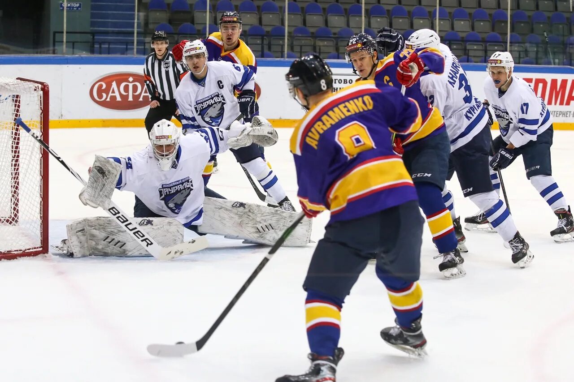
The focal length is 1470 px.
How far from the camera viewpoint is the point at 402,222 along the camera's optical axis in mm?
4242

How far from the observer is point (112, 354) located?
16.2 feet

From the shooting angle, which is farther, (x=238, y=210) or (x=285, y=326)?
(x=238, y=210)

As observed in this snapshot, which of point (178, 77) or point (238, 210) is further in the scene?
point (178, 77)

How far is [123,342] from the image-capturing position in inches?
203

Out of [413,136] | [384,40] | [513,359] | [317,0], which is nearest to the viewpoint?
[513,359]

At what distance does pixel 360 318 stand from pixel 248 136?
2.05 m

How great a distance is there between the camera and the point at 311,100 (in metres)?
4.28

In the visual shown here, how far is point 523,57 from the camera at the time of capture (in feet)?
60.5

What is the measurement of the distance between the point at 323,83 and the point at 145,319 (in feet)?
5.74

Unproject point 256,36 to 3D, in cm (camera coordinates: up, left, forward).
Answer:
(189, 37, 1789)

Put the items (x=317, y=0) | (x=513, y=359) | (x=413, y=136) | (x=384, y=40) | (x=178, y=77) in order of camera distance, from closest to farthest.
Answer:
(x=513, y=359), (x=413, y=136), (x=384, y=40), (x=178, y=77), (x=317, y=0)

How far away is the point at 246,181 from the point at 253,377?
7.27 meters

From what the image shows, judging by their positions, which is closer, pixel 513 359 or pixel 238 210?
pixel 513 359

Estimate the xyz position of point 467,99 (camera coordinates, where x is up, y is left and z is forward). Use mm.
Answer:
(449, -883, 7215)

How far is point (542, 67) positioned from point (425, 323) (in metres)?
13.0

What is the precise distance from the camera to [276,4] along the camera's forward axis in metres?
18.3

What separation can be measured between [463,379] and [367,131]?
0.92 metres

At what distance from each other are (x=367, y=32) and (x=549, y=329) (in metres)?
12.9

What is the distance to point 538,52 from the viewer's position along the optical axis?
18469mm

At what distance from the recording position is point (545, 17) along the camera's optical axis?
19.7m

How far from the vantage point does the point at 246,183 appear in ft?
38.2

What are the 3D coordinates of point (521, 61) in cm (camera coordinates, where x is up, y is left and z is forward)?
(163, -294, 1842)
